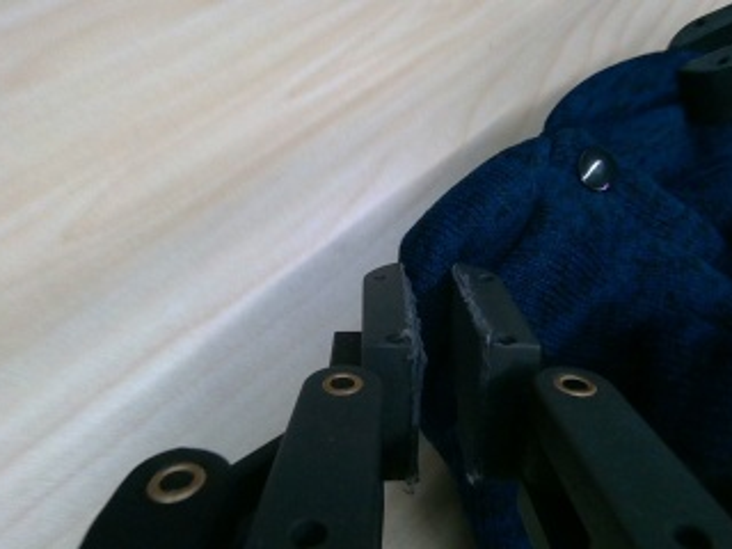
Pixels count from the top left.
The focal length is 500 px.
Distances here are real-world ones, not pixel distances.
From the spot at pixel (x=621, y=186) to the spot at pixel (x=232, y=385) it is 12.4 cm.
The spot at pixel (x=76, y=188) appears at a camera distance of 17.3 cm.
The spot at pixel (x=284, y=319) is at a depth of 16.4 cm.
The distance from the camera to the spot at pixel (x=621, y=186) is 12.7 cm.
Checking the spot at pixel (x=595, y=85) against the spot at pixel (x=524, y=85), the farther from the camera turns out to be the spot at pixel (x=524, y=85).
